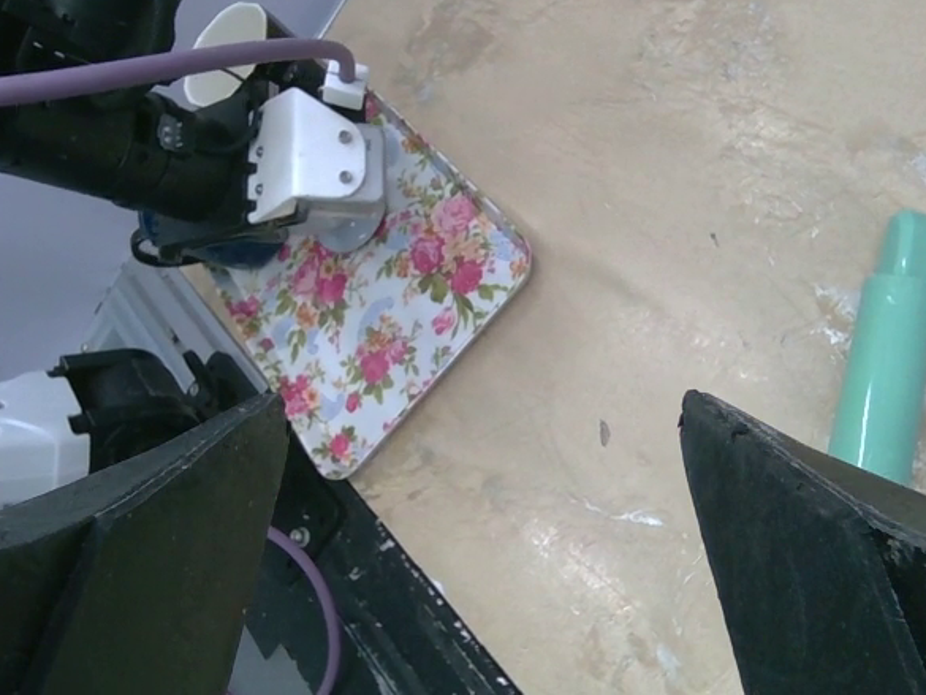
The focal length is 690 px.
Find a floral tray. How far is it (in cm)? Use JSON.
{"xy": [361, 322], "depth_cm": 50.0}
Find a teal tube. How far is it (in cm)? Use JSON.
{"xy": [879, 410], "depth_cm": 29.2}
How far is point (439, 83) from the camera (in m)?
0.526
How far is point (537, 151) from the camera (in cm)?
46.1
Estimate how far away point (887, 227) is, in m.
0.323
